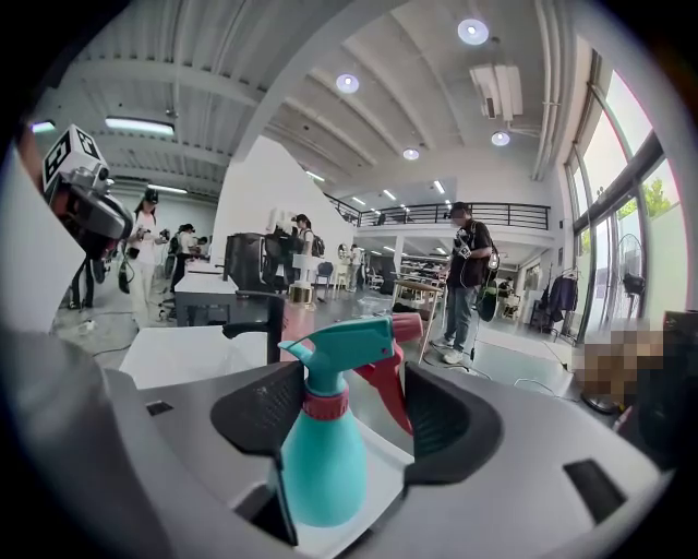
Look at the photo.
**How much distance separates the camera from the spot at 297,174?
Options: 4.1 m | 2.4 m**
4.1 m

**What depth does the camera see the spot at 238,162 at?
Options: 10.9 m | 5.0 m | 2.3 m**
2.3 m

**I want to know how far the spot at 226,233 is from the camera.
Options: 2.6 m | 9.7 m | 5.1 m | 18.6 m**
2.6 m

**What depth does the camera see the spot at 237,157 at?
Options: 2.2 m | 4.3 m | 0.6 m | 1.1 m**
2.2 m

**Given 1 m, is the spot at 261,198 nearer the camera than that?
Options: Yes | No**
No

